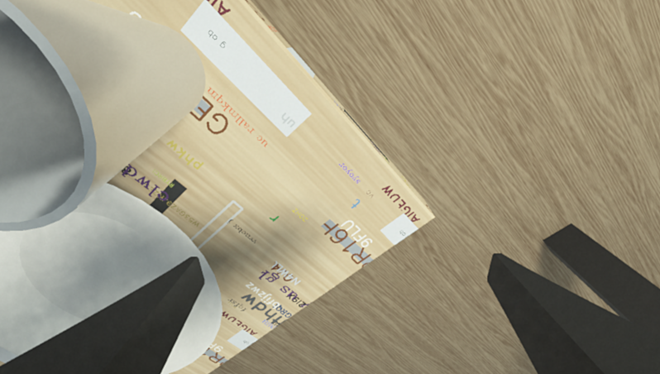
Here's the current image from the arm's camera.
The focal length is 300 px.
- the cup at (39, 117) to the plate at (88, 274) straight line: 154 mm.
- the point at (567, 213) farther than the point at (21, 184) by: 1035 mm.
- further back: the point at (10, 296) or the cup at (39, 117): The point at (10, 296).
